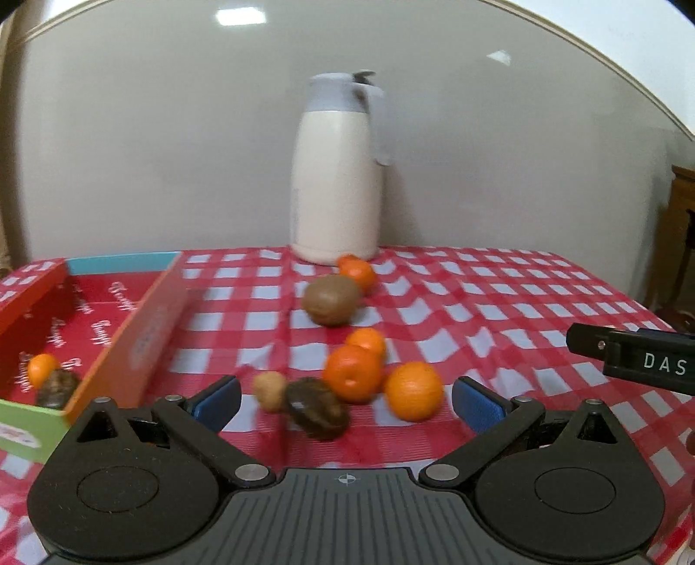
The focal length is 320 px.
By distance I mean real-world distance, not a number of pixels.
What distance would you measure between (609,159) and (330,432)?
0.902 m

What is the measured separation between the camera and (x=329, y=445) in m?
0.183

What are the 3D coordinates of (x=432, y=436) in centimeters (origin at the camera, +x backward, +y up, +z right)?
(-18.9, -8.6, 5.5)

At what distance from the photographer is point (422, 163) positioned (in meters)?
0.535

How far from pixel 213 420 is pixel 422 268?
39.7 cm

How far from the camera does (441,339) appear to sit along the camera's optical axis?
28.0cm

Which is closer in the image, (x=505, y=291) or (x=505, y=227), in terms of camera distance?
(x=505, y=291)

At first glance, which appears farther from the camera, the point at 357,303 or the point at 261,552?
the point at 357,303

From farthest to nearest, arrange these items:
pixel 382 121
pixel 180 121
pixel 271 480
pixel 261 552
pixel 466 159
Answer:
pixel 466 159 > pixel 180 121 > pixel 382 121 > pixel 271 480 > pixel 261 552

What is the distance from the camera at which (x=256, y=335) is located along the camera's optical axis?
0.938 ft

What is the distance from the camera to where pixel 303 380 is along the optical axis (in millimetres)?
188

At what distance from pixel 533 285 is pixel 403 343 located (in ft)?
0.918

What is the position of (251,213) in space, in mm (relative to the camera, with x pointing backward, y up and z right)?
(-533, 150, -163)

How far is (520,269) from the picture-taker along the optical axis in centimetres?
48.7

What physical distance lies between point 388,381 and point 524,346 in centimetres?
16.4

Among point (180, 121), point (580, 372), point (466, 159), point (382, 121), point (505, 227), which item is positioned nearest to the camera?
point (580, 372)

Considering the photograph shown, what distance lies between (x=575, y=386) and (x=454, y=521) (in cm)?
25.9

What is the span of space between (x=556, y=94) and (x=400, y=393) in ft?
2.379

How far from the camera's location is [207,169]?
48.7 cm

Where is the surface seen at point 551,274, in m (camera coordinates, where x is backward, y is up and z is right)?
(-0.483, 0.045, 0.357)

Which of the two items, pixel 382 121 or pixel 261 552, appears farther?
pixel 382 121

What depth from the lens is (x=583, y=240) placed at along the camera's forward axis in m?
0.657

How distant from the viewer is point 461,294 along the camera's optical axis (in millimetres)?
375
